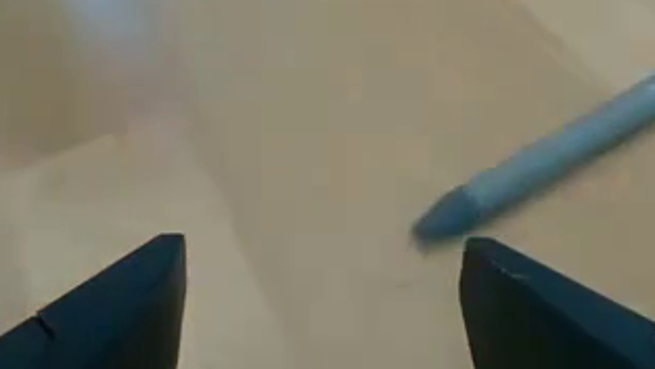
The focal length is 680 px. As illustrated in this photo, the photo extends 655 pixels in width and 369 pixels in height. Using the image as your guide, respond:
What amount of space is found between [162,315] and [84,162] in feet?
0.29

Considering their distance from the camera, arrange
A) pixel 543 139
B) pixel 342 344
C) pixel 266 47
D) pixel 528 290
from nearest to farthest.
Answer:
pixel 528 290, pixel 342 344, pixel 543 139, pixel 266 47

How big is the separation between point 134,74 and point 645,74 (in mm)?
128

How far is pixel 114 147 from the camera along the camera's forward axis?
0.17m

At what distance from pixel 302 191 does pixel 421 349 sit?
0.04 m

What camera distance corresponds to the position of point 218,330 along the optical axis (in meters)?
0.13

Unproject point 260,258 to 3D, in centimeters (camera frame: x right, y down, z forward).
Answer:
(-1.5, 1.6, 14.4)

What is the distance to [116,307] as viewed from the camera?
2.98 inches

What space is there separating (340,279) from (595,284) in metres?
0.05

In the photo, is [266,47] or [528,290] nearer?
[528,290]

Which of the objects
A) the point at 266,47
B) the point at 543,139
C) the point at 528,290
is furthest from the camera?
the point at 266,47

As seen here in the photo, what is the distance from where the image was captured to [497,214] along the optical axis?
0.478 feet

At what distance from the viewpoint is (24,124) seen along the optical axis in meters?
0.17

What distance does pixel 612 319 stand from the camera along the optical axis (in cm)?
8.0

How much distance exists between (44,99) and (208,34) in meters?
0.05

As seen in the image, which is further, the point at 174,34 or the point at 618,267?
the point at 174,34

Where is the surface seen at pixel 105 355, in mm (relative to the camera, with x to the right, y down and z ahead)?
(-22, 17, 66)

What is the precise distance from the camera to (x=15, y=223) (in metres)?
0.15

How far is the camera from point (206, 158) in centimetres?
16.1

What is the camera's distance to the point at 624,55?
17.0cm

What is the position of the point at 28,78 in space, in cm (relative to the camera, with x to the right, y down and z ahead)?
(-8.5, -3.0, 18.3)

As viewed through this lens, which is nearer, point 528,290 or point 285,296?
point 528,290

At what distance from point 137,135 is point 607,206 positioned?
10.9 centimetres
